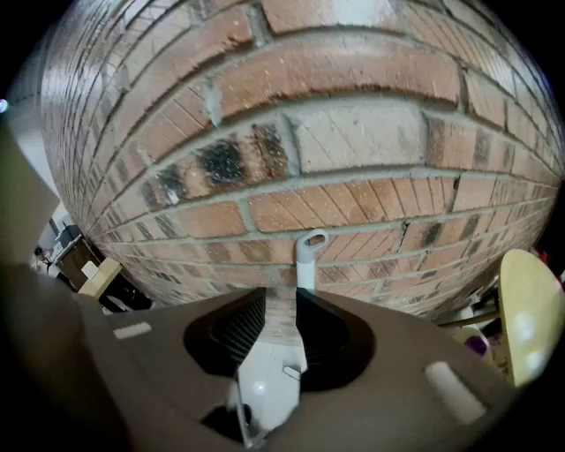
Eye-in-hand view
Tell me the distance from the camera to the surface at <265, 131>. (Unit: cm) Digits only.

9.5

Tell me the distance from the camera to the surface at <223, 160>. (Unit: cm) Digits only.

11.3

Tell me the distance from the camera to the surface at <252, 266>. (Unit: cm) Digits only.

20.6

Tell me the distance from the camera to the surface at <182, 237>. (Unit: cm) Digits only.

19.5

Tell me the distance from the camera to the surface at <321, 242>. (Unit: cm) Digits only.

15.0

